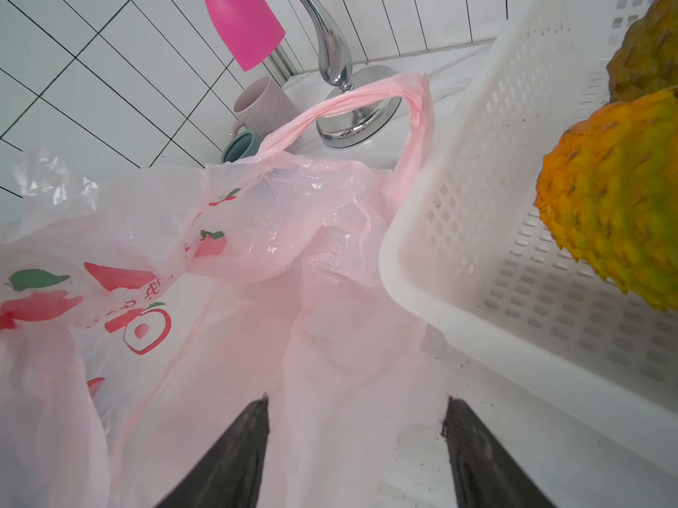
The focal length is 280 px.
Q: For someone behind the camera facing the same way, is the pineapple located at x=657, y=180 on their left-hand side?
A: no
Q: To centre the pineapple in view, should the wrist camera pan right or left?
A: right
